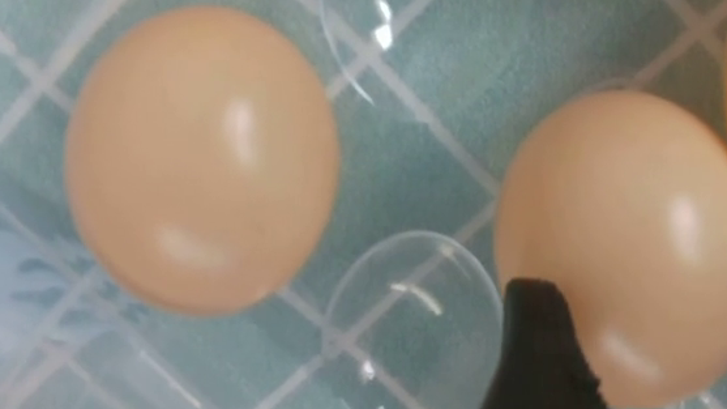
Q1. How wide must the gripper open to fit around the smooth tan egg at 204,144?
A1. 1.7 inches

Q2. What is the distance between the camera and the smooth tan egg at 204,144?
A2. 4.7 inches

